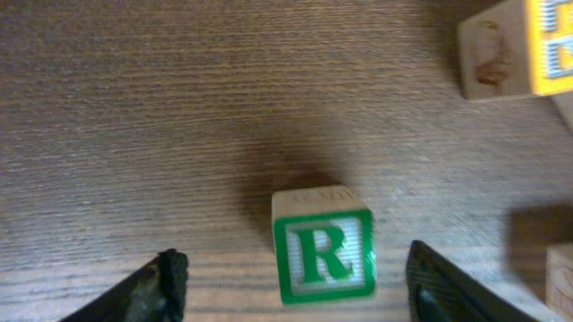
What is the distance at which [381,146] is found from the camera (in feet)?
0.385

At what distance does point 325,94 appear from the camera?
114 mm

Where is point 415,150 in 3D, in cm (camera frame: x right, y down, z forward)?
(5.2, -0.4, 11.8)

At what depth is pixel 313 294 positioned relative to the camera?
0.295 feet

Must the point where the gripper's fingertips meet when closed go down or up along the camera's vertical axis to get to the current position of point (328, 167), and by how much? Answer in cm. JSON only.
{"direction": "up", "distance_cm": 3.1}

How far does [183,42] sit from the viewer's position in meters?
0.109

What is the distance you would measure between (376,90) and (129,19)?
9.7cm

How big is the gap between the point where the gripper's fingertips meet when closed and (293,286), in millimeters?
8

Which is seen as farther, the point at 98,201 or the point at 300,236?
the point at 98,201

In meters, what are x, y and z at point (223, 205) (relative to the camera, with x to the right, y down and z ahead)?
(-0.026, 0.018, 0.118)

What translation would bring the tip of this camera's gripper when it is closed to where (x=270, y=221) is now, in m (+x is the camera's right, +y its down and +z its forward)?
(-0.006, -0.009, 0.024)

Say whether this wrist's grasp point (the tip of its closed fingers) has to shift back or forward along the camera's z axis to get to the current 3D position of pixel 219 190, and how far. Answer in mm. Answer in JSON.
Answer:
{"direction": "forward", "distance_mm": 22}

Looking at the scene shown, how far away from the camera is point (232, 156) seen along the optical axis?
4.55 inches

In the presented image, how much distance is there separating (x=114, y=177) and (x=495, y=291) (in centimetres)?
17.0

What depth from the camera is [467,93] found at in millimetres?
113

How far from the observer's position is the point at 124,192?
0.116 metres

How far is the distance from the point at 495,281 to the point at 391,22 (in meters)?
0.119

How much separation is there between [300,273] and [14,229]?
11.7 centimetres

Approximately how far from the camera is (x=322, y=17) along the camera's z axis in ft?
0.359

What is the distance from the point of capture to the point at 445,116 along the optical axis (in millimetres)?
117

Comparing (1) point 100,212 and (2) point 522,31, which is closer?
(2) point 522,31

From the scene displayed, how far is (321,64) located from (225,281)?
97 millimetres

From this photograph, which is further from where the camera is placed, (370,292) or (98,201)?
(98,201)

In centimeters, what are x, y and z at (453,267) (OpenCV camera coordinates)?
(4.2, 2.7, 7.4)

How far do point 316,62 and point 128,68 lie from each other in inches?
2.81
